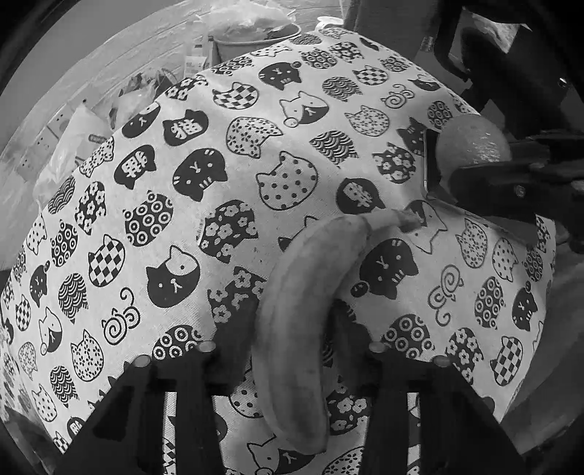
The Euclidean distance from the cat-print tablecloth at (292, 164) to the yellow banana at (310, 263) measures 7.6 centimeters.
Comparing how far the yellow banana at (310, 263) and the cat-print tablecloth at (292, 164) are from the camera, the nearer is the yellow banana.
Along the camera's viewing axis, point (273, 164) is 14.7 centimeters out.
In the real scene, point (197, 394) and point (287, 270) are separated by 6.8 centimeters, point to point.
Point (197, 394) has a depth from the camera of 5.4 centimeters.
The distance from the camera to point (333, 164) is 14.7 centimeters.
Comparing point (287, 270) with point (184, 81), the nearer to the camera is point (287, 270).
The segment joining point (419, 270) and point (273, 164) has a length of 12.1 centimeters.
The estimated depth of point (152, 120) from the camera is 13.7 centimeters.
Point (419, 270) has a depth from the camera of 13.0 centimeters.
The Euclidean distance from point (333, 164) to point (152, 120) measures 15.1 centimeters.
